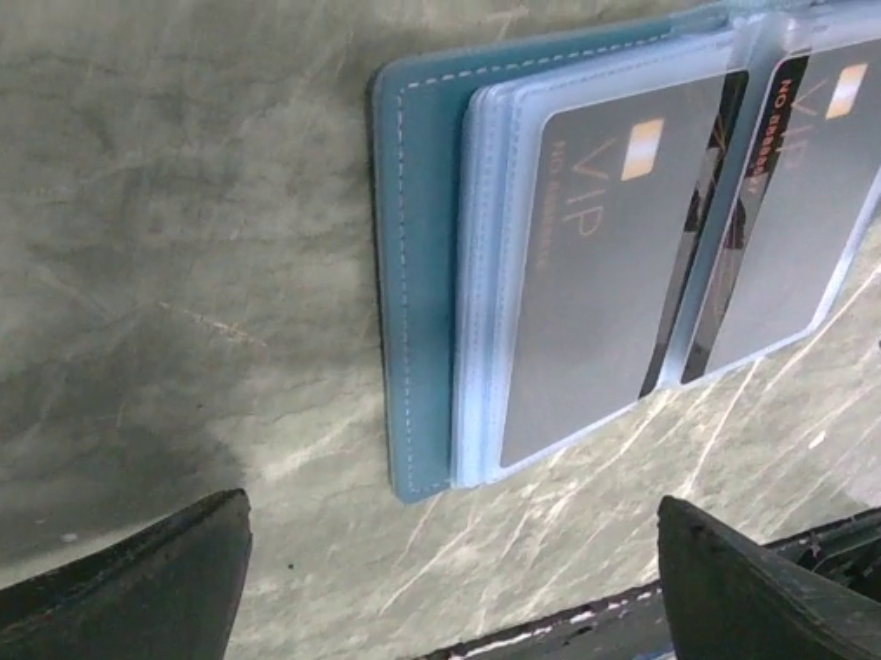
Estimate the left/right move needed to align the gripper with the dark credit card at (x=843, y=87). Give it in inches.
Best guess: 3 inches right.
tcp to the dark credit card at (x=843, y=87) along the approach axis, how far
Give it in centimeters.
Roughly 8 centimeters ahead of the tips.
